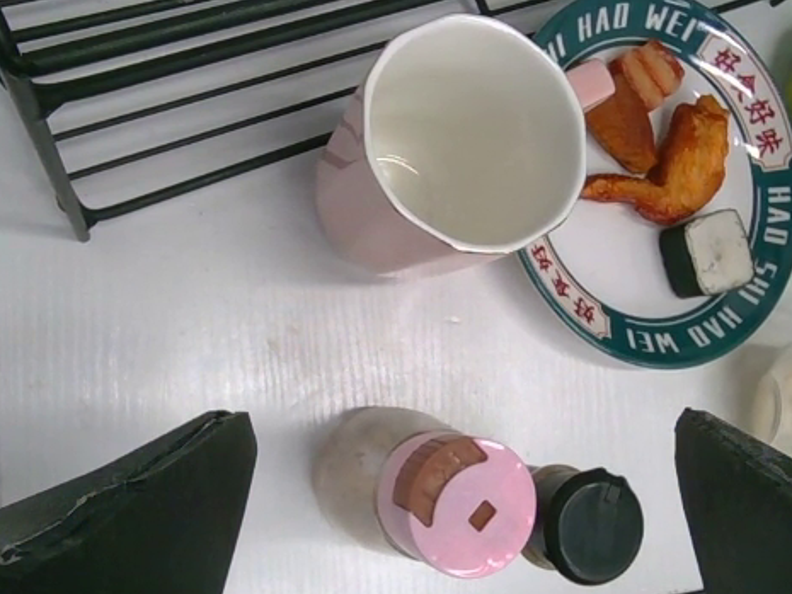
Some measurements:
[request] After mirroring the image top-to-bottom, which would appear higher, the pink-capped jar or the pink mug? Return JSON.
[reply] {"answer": "the pink-capped jar"}
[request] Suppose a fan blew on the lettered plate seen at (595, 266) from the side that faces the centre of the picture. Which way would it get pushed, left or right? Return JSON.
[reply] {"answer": "right"}
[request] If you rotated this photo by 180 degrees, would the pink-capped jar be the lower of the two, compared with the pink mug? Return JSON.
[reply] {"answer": "no"}
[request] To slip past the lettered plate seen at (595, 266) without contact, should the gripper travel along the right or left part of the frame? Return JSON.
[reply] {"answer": "left"}
